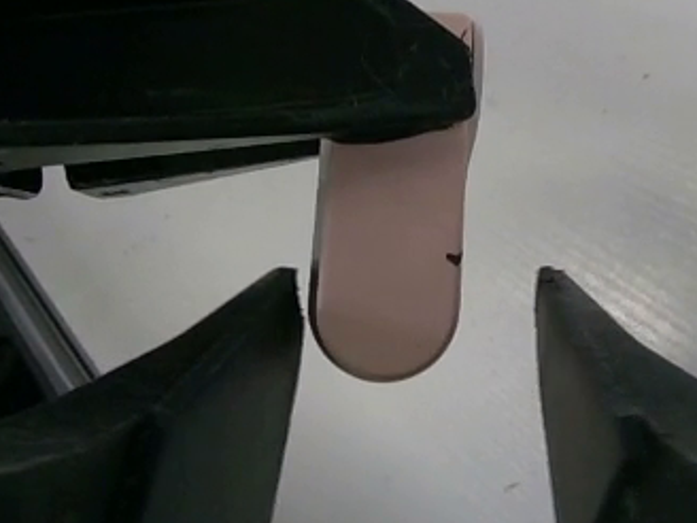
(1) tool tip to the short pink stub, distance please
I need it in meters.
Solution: Something like 0.023 meters.
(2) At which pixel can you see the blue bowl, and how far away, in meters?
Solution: I can't spot any blue bowl.
